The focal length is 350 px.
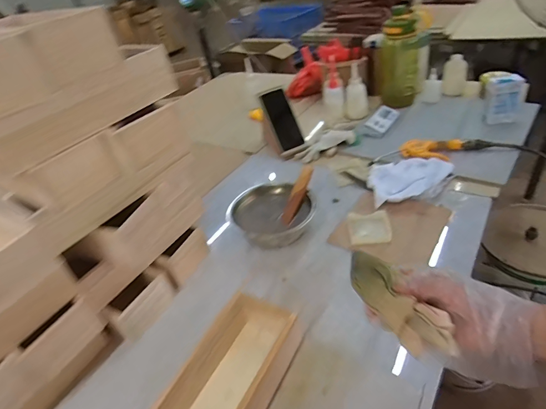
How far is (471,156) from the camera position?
84.5cm

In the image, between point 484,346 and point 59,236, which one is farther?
point 59,236

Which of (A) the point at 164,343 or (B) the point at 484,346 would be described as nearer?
(B) the point at 484,346

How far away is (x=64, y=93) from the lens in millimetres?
409

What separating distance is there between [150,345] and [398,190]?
0.547 m

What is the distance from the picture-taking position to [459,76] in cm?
107.6

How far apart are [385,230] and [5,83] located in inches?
23.32

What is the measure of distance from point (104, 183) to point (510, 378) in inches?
19.66

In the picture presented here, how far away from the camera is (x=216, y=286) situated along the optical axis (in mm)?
605

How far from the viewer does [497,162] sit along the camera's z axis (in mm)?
839

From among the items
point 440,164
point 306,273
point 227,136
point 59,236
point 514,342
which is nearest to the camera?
point 514,342

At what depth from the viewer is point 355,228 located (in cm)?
66.6

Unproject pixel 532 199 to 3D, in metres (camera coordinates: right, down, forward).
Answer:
(1.251, -0.023, 1.695)

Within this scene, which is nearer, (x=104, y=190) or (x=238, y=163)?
(x=104, y=190)

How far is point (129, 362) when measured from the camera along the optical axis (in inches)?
20.93

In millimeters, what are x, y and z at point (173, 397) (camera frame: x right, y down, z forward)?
(-119, 232, 424)

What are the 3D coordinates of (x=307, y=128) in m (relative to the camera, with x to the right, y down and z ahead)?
(0.118, -0.260, 1.199)

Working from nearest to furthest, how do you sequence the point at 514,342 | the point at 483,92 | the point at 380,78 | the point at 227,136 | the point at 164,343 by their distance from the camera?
the point at 514,342, the point at 164,343, the point at 483,92, the point at 380,78, the point at 227,136

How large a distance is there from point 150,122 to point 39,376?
369 millimetres

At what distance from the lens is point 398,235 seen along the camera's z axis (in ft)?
2.126

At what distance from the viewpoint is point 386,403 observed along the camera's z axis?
42.3 cm

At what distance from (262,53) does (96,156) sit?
2.556 m

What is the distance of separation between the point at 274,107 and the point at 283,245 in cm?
46.1
